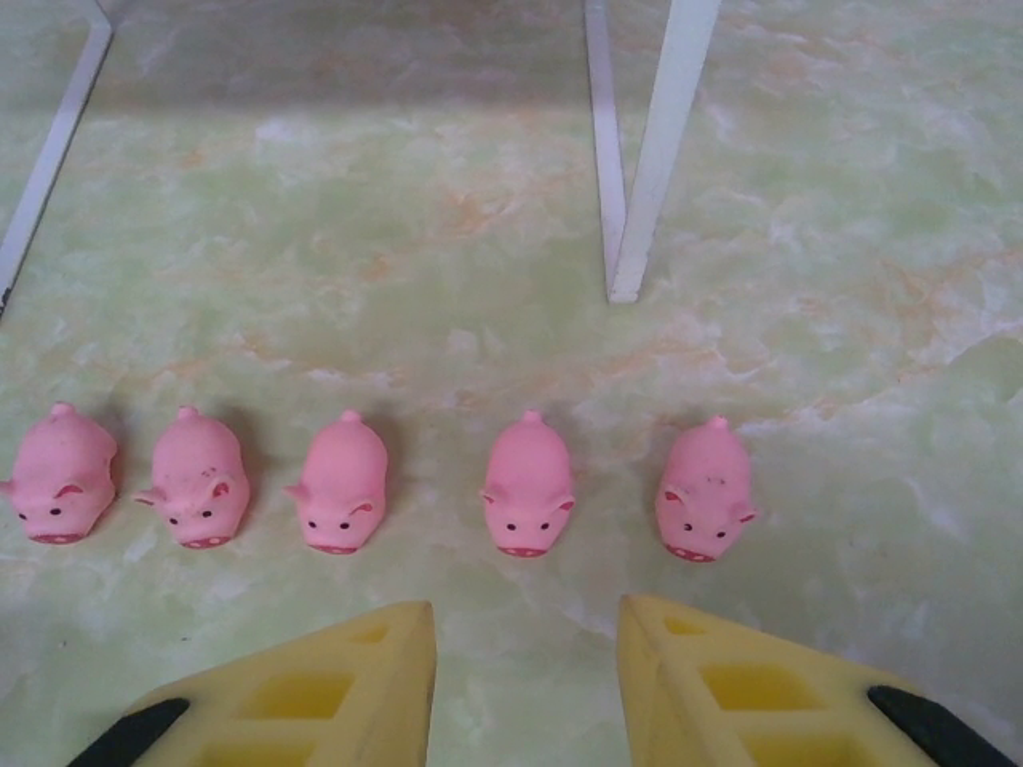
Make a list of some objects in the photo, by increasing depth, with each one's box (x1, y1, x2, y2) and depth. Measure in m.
- pink toy pig: [655, 415, 758, 562]; 0.210 m
- pink toy pig: [481, 411, 575, 558]; 0.212 m
- pink toy pig: [285, 411, 388, 554]; 0.213 m
- pink toy pig: [0, 403, 117, 545]; 0.214 m
- pink toy pig: [134, 406, 249, 550]; 0.214 m
- white metal frame: [585, 0, 721, 304]; 0.221 m
- white metal frame: [0, 0, 113, 318]; 0.299 m

